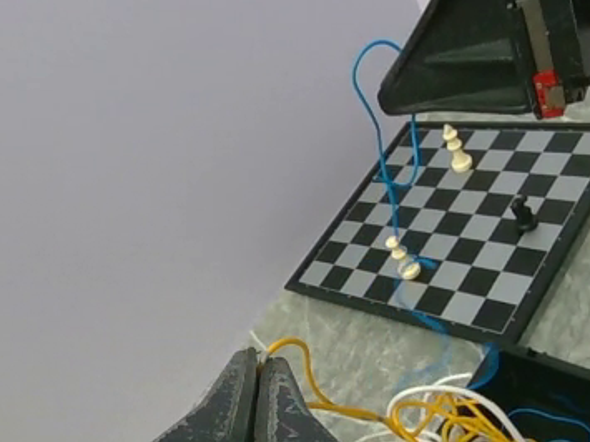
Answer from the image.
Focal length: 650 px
Which has the lower depth value, pixel (240, 230) or pixel (29, 108)?
=> Pixel (29, 108)
Give an estimate of the distance between pixel (98, 52) and pixel (497, 279). [millimetres]
=> 463 millimeters
Figure out whether pixel (308, 278) or pixel (497, 279) is nearer the camera.
=> Pixel (497, 279)
From the camera, how far is pixel (157, 321) (millimetres)?
=> 745 millimeters
